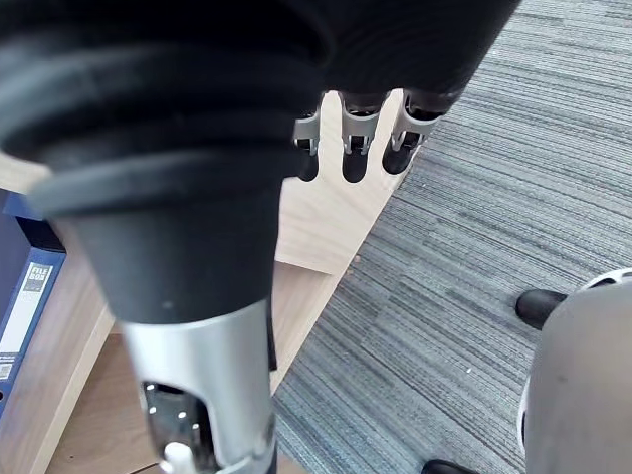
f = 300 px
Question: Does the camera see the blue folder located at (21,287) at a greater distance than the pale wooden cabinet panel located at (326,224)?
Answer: No

